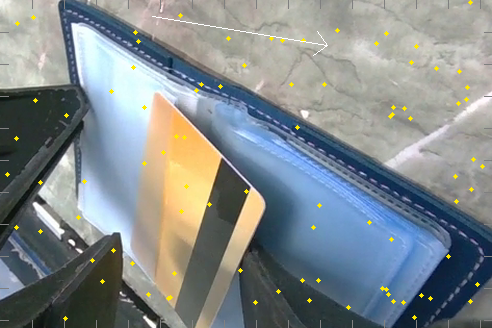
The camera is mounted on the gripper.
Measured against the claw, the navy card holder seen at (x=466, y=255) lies right.
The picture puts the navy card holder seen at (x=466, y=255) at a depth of 10.4 centimetres.
